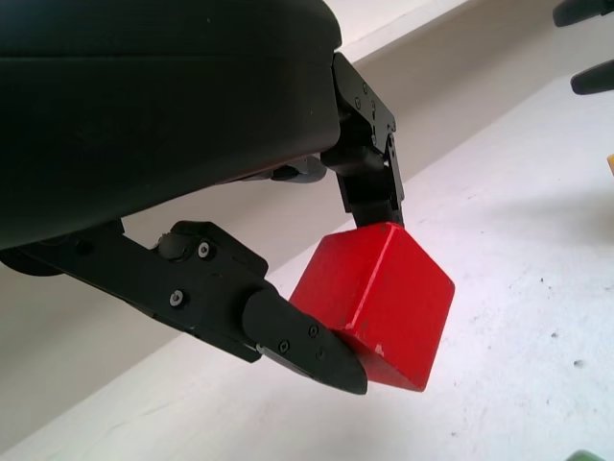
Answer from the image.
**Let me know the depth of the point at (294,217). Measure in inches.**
21.8 inches

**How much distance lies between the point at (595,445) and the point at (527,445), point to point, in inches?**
1.0 inches

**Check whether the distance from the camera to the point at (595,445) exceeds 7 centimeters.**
yes

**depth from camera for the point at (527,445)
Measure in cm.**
17.3 centimeters

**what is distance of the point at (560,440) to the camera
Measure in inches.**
6.6 inches

